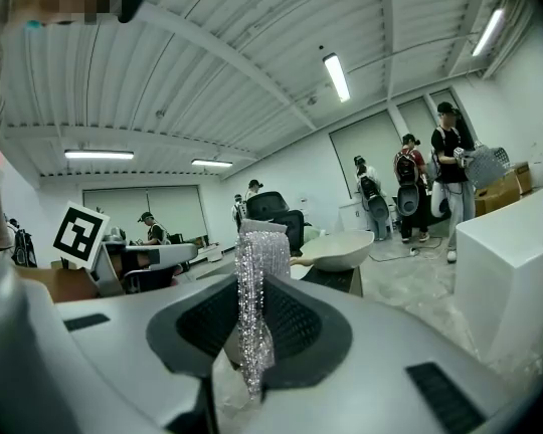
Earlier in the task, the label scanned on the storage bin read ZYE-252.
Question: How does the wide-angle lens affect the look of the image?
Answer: It distorts the view, making the room look curved and tilted.

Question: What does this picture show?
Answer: A gripper camera's wide-angle view shows a sparkly silvery strip held up close, with several people standing around a large white room behind it.

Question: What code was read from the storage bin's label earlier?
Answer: The label read ZYE-252.

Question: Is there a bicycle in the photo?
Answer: No, there is no bicycle in view.

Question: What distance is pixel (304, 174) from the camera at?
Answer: Around 13.1 feet.

